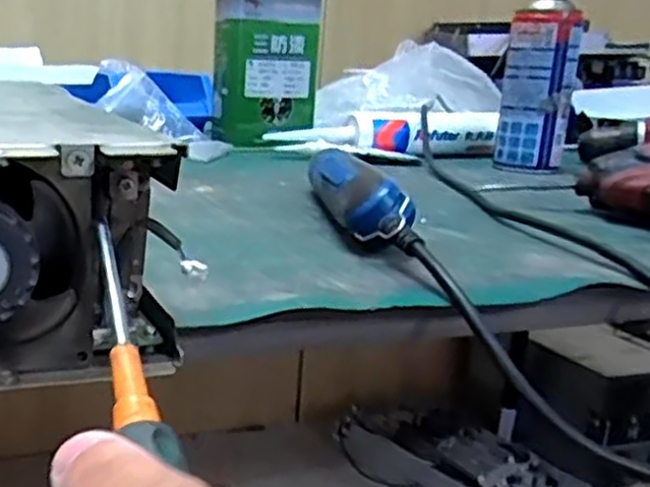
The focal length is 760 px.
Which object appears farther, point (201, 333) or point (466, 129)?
point (466, 129)

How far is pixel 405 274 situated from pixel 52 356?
0.222 metres

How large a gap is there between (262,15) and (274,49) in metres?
0.043

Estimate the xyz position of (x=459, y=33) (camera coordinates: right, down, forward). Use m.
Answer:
(0.252, -0.407, 1.561)

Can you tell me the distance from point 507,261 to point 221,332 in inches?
7.78

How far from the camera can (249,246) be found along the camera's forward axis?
458 mm

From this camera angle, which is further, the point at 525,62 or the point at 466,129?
the point at 466,129

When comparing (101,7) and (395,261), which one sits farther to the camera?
(101,7)

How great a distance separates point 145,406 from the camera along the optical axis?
18.1 cm

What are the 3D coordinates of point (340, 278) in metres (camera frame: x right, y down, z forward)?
(0.007, 0.018, 0.407)

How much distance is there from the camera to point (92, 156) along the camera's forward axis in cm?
24.7

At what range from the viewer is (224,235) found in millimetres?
484

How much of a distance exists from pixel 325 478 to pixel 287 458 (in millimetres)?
85

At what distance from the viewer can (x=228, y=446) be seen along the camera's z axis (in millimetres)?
1534

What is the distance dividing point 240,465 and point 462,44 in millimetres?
916

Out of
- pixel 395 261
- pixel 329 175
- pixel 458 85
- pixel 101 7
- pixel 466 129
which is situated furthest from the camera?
pixel 101 7

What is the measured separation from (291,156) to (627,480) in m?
1.191

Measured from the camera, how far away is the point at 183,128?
88.1 centimetres

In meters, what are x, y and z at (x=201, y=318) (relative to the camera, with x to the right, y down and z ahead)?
(-0.055, 0.033, 0.333)

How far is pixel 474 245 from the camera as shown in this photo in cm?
50.4

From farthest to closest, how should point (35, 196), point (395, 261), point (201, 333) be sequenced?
point (395, 261) → point (201, 333) → point (35, 196)

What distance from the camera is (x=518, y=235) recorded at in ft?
1.769

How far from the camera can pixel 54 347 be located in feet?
0.849
